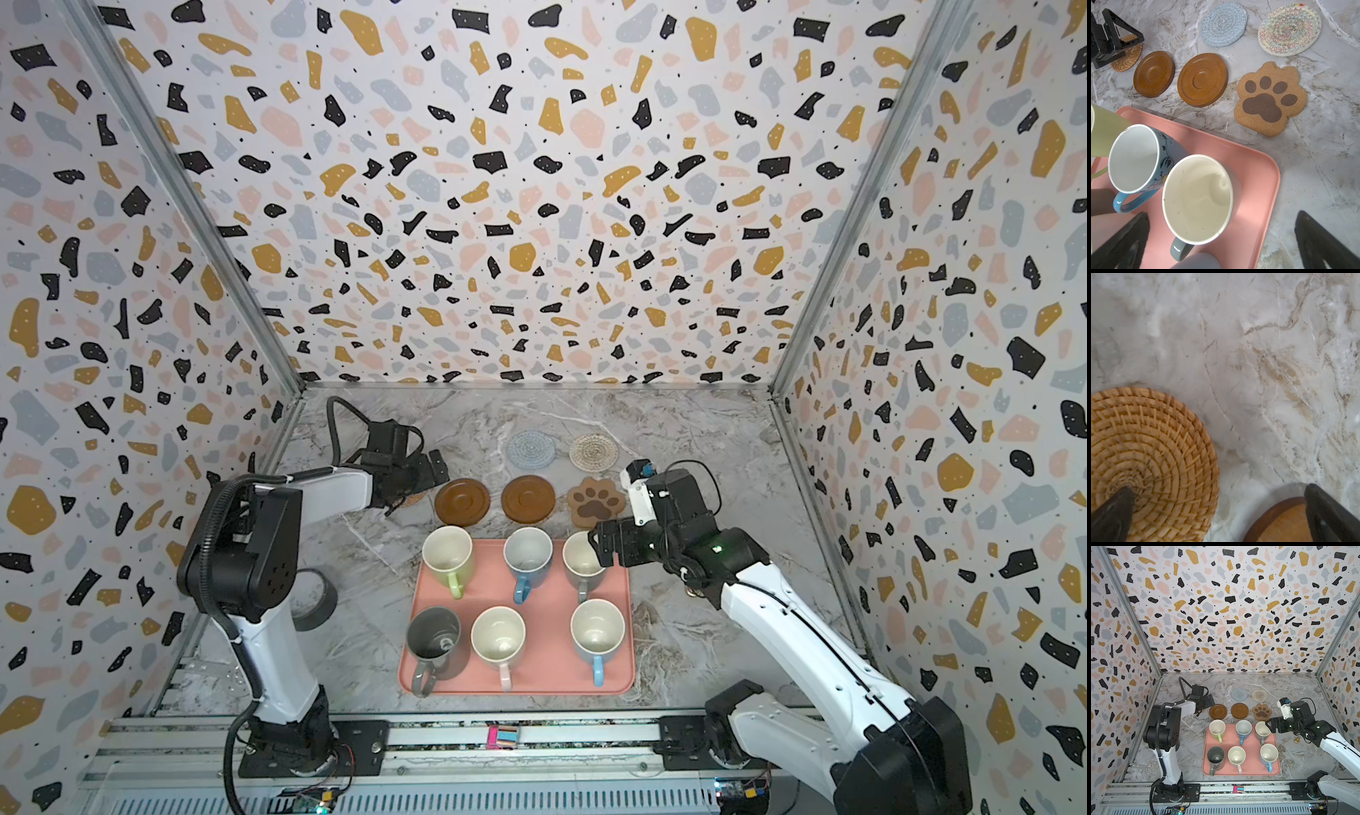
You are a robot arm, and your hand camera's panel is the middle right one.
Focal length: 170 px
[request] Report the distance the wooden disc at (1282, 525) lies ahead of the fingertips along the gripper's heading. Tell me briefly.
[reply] Roughly 0.006 m ahead of the tips.
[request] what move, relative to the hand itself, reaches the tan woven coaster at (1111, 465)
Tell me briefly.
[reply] It needs 0.058 m left, 0.012 m up and 0.011 m forward.
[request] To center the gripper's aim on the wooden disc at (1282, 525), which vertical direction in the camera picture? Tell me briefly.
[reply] Head down to aim at the wooden disc at (1282, 525).
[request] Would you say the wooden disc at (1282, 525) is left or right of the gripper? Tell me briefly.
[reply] Right, that's it.
